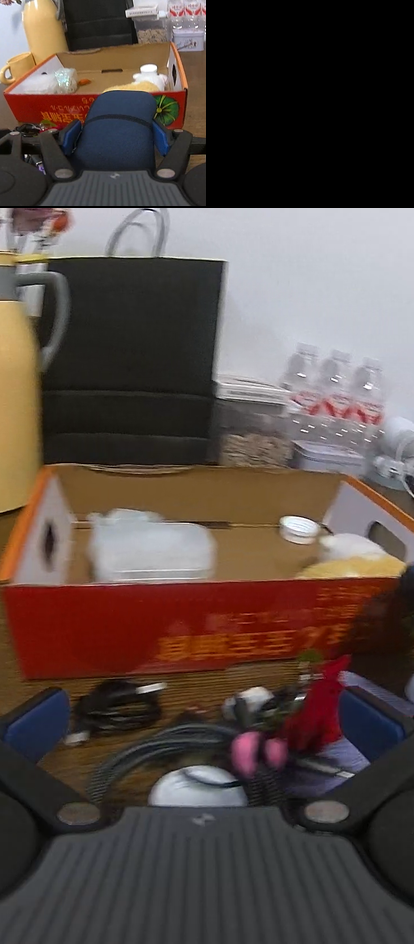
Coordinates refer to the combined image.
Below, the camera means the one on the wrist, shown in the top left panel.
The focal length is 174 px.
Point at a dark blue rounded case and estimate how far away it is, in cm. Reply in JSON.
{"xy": [118, 128], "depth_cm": 11.0}
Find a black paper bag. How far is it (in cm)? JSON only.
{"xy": [97, 6], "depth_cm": 57.4}
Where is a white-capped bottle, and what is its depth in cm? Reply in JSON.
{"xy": [149, 74], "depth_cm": 31.0}
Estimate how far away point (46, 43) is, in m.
0.54
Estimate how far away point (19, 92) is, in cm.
32.6
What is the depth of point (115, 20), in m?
0.57
